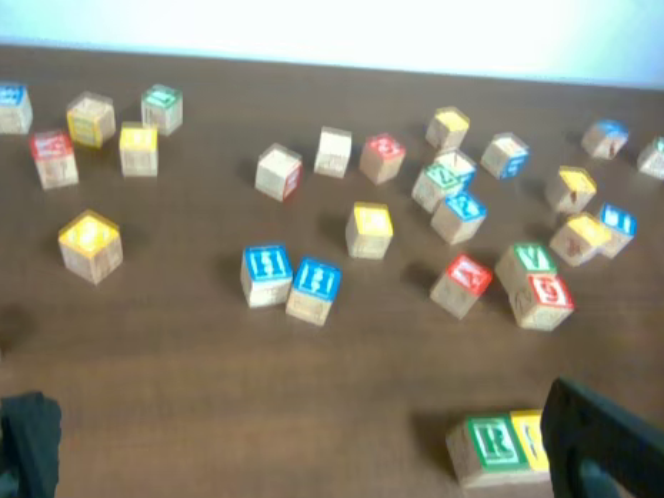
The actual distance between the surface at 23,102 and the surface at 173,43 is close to 22.0cm.
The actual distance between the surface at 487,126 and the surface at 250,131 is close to 31.1cm.
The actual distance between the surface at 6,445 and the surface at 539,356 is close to 37.7cm.
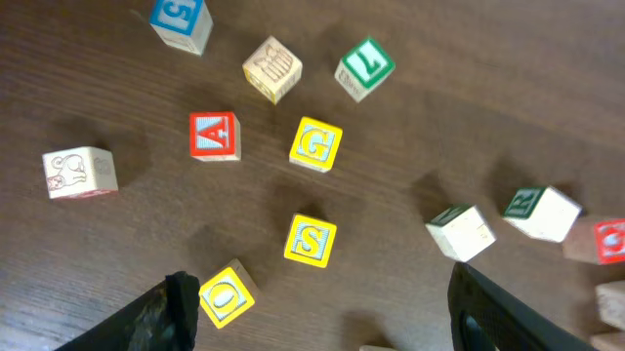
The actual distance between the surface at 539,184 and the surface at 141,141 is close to 33.0cm.
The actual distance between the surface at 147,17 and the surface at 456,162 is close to 28.0cm.
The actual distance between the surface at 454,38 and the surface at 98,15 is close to 29.7cm.
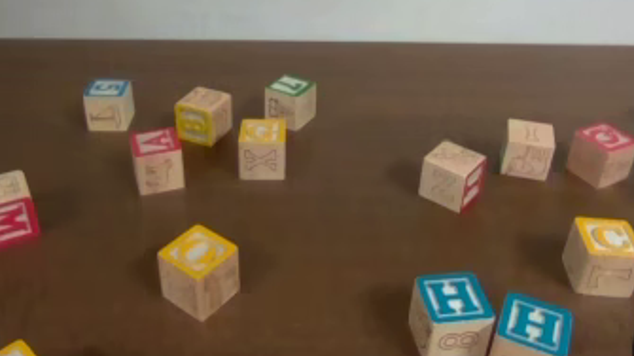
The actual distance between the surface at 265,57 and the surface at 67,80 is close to 18.4cm.
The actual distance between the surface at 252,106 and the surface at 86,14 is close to 22.4cm.
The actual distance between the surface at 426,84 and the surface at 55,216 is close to 33.0cm.
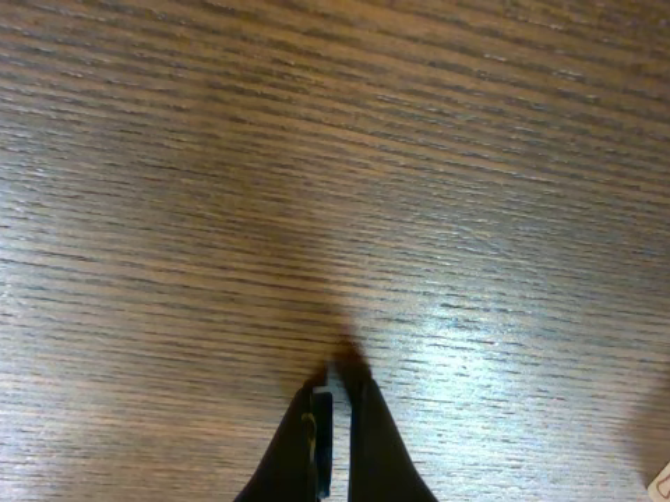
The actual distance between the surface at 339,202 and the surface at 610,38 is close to 4.9cm.
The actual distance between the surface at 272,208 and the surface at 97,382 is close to 5.4cm.
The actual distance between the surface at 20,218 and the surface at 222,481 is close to 7.6cm.
